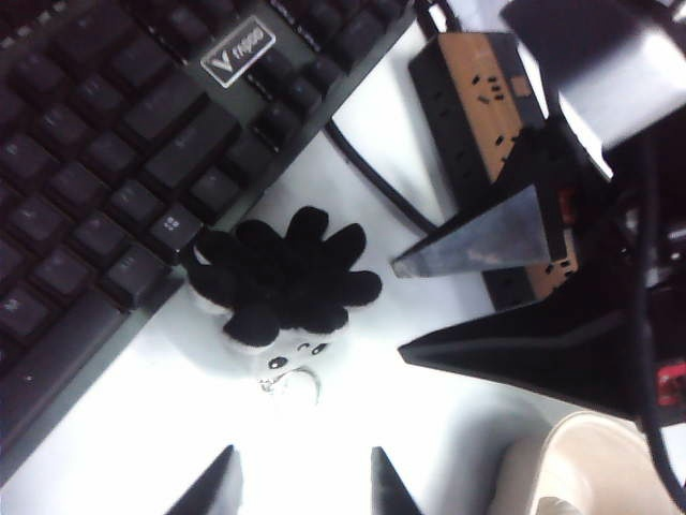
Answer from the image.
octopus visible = Yep
